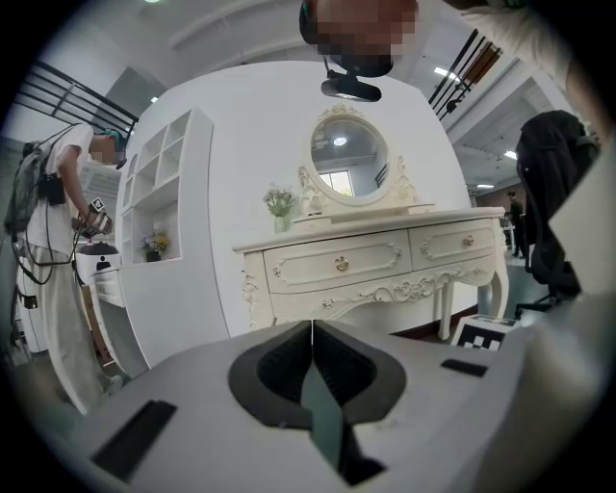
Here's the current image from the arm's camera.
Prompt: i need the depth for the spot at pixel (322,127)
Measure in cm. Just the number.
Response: 77.6

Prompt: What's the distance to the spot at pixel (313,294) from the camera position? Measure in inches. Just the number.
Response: 14.1

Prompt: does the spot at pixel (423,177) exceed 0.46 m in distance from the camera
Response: yes

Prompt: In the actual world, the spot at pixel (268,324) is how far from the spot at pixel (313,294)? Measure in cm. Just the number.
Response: 17.2

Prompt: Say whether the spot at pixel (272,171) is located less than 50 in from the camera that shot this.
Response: yes

